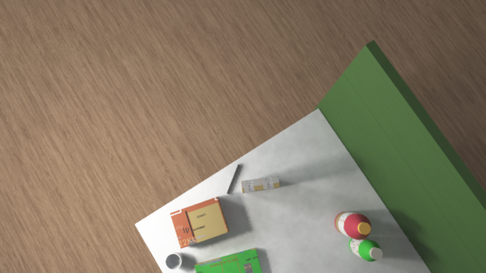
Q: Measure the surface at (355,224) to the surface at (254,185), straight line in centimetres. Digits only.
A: 28.3
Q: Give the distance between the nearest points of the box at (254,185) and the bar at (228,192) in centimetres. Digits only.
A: 2.2
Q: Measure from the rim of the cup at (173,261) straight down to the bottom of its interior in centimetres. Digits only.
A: 4.7
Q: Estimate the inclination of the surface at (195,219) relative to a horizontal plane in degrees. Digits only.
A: 0
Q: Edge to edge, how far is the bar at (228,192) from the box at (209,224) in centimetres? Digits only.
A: 2.7
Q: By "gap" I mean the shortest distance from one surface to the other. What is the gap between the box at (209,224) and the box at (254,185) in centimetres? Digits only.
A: 7.5
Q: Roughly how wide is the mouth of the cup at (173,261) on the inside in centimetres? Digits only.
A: 4.3
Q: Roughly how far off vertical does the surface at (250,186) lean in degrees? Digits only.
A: 90
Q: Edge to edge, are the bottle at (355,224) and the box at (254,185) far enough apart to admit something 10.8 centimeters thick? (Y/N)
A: Y
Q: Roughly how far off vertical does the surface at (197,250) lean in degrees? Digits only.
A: 90
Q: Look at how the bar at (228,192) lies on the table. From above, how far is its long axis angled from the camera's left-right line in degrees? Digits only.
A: 69
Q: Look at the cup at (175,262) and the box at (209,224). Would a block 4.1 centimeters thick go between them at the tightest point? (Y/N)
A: N
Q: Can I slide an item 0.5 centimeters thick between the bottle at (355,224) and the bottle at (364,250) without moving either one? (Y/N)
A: Y
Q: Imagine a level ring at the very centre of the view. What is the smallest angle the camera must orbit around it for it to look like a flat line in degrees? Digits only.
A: 81
